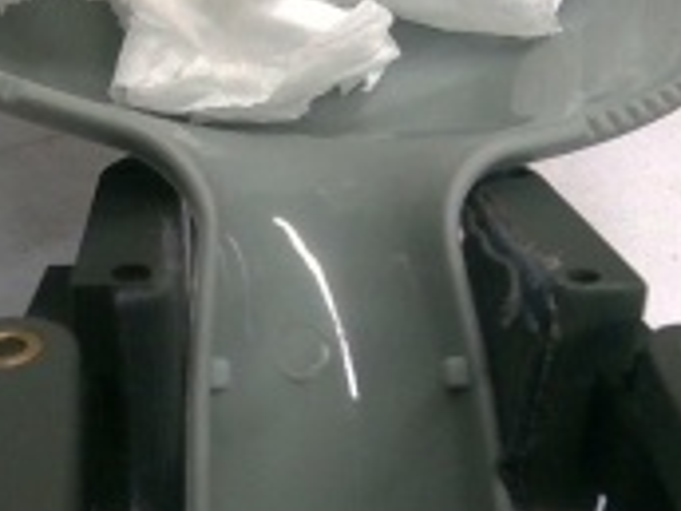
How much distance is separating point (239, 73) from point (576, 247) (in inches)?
1.82

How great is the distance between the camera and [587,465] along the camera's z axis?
0.081m

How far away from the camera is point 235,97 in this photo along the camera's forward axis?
0.104 meters

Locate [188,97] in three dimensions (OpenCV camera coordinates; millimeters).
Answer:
(-18, -19, 103)

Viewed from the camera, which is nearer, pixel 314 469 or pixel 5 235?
pixel 314 469

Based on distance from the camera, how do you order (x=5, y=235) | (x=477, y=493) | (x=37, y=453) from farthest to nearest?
1. (x=5, y=235)
2. (x=477, y=493)
3. (x=37, y=453)

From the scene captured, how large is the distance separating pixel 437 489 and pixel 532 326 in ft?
0.055

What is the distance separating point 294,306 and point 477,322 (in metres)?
0.018

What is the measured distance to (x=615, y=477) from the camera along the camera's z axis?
7.7cm

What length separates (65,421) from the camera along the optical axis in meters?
0.060

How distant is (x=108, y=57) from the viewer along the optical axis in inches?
4.20

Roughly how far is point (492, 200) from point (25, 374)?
0.048 metres

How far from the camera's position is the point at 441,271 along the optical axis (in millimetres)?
86

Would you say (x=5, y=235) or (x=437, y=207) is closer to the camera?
(x=437, y=207)

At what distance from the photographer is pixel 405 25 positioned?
0.114 m

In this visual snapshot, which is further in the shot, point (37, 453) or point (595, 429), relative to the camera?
point (595, 429)

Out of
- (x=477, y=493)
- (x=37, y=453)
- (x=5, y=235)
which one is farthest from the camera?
(x=5, y=235)

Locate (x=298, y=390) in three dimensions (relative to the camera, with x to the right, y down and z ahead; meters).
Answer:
(-0.004, 0.013, 0.082)

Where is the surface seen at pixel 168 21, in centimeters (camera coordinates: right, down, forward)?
(-2.1, -2.8, 10.4)

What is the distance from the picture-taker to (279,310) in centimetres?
8.6

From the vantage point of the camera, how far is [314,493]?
7.7 cm

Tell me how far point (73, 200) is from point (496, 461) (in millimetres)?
108
